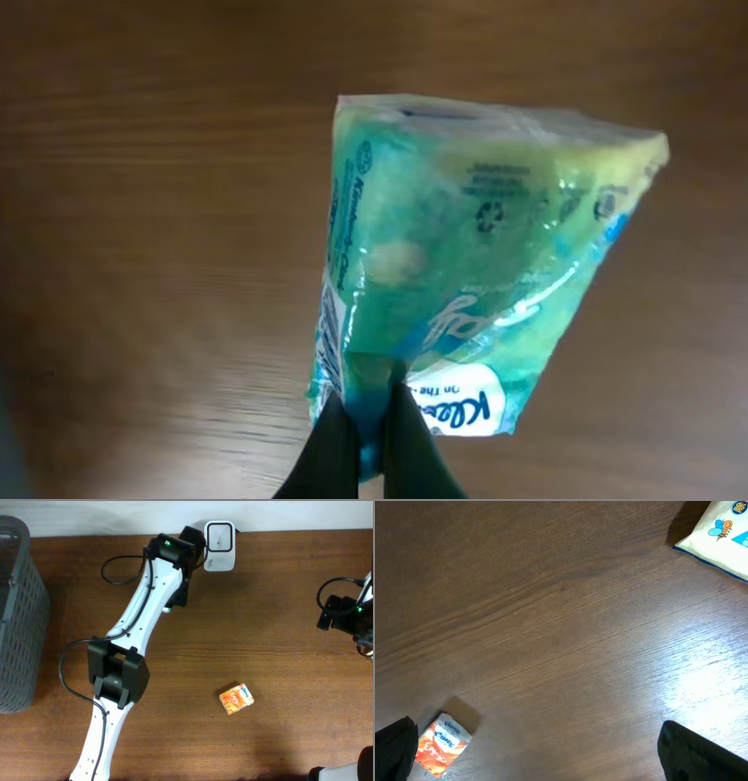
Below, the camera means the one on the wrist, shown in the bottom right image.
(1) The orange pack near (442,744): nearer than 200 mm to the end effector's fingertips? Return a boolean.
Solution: False
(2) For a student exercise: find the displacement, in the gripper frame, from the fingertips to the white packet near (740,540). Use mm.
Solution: Right: 193 mm; up: 59 mm; forward: 186 mm.
